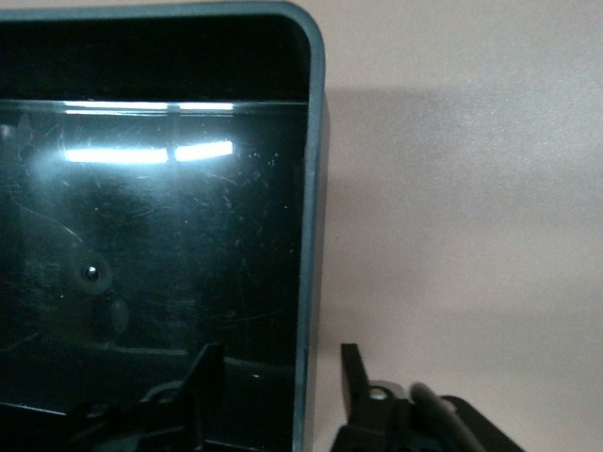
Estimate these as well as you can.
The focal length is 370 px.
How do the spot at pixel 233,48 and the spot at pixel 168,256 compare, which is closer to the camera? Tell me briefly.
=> Going with the spot at pixel 233,48.
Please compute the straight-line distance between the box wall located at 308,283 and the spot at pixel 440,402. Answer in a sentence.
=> I'd say 0.05 m.
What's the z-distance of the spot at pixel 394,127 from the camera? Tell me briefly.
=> Around 0.20 m.
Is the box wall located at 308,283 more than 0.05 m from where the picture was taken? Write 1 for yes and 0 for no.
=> 1
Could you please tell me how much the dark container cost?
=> I'm sorry, but the photo doesn't show what the container cost.
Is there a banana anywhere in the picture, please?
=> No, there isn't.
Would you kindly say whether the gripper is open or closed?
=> The gripper is open, with a gap between its two fingers.
